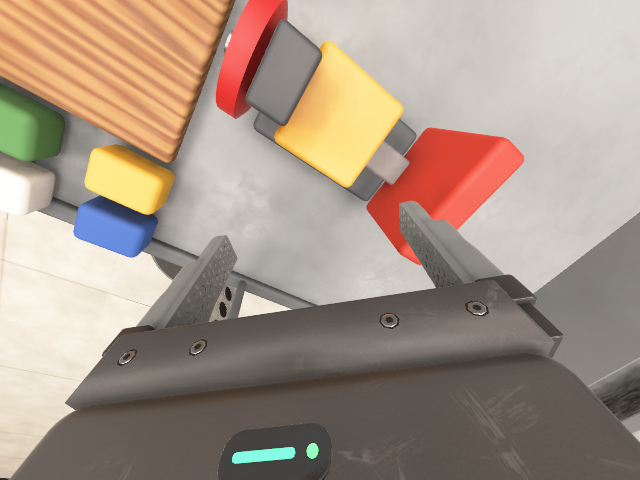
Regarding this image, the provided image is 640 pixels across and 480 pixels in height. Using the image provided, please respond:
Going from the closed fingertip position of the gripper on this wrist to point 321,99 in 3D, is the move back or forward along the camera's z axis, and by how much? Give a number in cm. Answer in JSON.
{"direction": "forward", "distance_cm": 2.4}

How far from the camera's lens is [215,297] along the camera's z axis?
12.7 centimetres

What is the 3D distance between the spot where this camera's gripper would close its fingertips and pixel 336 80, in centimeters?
11.5

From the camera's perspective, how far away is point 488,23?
0.290 m

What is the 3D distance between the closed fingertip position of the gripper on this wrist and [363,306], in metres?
0.094

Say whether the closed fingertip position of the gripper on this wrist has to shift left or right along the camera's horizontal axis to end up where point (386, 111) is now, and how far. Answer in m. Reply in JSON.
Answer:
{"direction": "right", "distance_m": 0.057}

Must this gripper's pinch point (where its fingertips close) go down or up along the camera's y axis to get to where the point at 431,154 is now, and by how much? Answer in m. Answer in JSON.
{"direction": "up", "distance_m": 0.075}

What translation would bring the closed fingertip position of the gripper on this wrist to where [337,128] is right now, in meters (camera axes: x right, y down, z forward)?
(0.018, -0.085, 0.035)

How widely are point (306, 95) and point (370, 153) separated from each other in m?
0.068

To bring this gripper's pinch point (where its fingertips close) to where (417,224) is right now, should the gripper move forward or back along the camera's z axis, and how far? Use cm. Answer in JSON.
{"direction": "back", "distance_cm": 3.5}

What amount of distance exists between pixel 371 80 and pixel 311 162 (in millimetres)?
75

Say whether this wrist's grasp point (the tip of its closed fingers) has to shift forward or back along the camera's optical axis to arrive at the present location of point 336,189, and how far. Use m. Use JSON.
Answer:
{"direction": "forward", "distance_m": 0.221}

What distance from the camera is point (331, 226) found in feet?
1.328

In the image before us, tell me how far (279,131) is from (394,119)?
0.093 m

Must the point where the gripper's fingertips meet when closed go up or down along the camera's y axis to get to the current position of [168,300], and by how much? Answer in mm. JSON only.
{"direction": "down", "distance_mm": 31}

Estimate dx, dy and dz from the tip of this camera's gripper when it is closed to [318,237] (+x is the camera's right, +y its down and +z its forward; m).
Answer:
(0.002, 0.001, 0.260)

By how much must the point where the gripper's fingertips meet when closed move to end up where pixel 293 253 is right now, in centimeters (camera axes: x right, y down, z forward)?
(-4.4, 2.9, 27.1)

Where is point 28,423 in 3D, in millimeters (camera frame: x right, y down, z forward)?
(-2495, 1570, 1997)

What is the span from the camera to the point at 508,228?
0.448 metres

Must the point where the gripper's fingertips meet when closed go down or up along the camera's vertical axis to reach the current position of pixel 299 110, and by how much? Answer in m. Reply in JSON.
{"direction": "up", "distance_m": 0.094}
